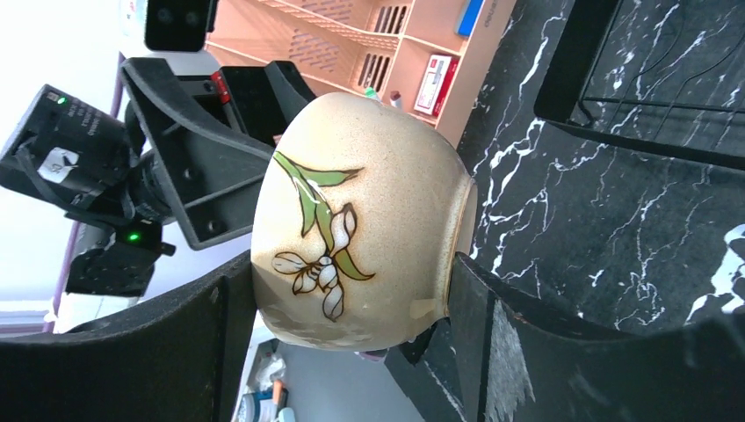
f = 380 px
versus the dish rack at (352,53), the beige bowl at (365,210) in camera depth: closer
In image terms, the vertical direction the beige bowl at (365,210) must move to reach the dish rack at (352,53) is up.
